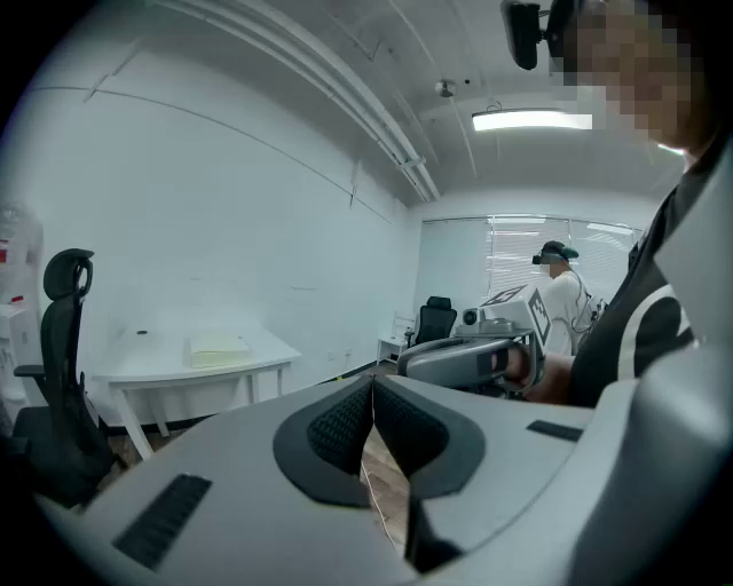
**Question:** How far are the spot at pixel (352,134) and the folder at (219,349) from each other? (Unit: m)
**Answer:** 2.44 m.

**Question:** what depth is the folder at (219,349) at
(Unit: m)
**Answer:** 0.56 m.

**Question:** What's the additional depth of the spot at pixel (490,185) compared with the spot at pixel (352,134)? (Unit: m)
**Answer:** 0.37 m.

**Question:** When you look at this picture and think about how far things are from the camera, which would you say is nearer, the spot at pixel (439,150) or the spot at pixel (339,173)?
**Answer:** The spot at pixel (339,173).

**Question:** Give me the range from the camera to the spot at pixel (450,165). (Unit: m)
**Answer:** 2.38 m.

**Question:** Estimate, in the real 3D scene, the distance from the spot at pixel (439,150) to the spot at pixel (448,235). (Unit: m)
**Answer:** 1.55 m.

